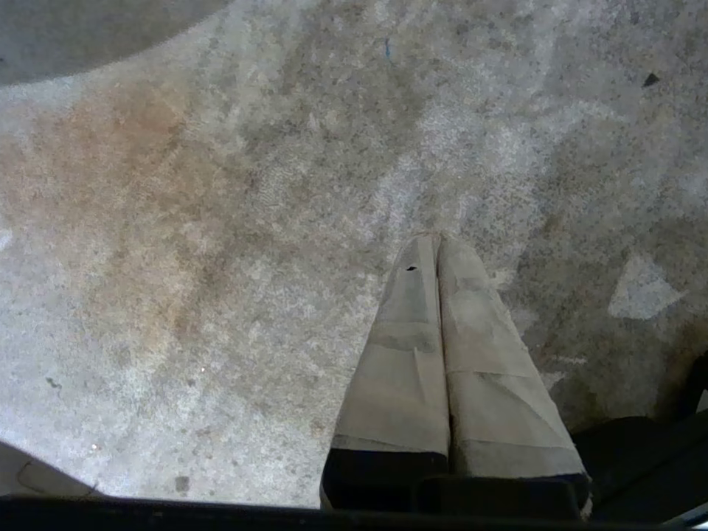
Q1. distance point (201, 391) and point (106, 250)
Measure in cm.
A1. about 18.6 centimeters

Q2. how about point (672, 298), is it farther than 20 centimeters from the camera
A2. yes

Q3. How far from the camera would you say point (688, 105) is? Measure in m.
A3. about 0.431 meters

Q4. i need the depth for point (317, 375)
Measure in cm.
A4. about 53.3 centimeters

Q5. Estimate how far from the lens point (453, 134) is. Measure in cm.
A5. about 46.2 centimeters

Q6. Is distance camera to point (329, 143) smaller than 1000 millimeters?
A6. yes

